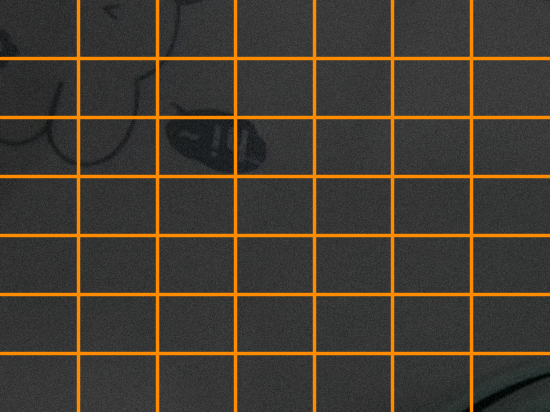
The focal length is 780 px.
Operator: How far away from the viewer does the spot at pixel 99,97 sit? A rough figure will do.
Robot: approximately 0.22 m
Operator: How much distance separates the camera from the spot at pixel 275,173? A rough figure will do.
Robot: approximately 0.22 m
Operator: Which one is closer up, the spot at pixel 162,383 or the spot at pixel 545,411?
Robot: the spot at pixel 545,411
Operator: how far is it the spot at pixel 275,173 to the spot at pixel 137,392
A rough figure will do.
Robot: approximately 0.07 m
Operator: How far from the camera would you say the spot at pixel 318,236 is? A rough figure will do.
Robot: approximately 0.22 m
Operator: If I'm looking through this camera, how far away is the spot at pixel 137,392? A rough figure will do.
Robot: approximately 0.22 m
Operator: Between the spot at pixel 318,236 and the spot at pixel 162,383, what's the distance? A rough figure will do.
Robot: approximately 0.06 m
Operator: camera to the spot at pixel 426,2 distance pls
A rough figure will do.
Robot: approximately 0.22 m
